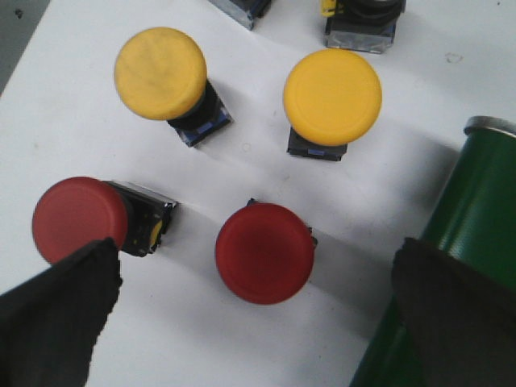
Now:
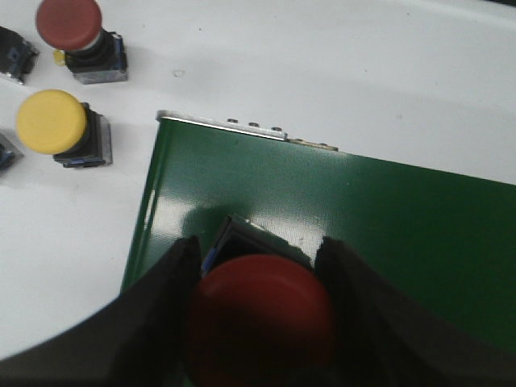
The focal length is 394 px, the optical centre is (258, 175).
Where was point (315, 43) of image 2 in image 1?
out of view
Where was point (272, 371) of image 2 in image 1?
out of view
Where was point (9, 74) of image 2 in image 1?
[249, 13]
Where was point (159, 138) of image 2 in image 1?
[476, 156]
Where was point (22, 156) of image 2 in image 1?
[232, 121]
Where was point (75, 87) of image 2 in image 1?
[314, 48]
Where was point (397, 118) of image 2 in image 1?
out of view
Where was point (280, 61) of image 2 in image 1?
out of view
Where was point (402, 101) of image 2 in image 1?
out of view
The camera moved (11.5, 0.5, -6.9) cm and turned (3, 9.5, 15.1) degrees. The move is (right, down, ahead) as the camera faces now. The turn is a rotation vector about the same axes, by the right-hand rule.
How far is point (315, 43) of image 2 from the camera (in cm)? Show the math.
In image 1: out of view, so can't triangulate
Depth ≈ 32.3 cm
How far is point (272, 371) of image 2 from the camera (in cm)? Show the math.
In image 1: out of view, so can't triangulate
Depth ≈ 9.4 cm
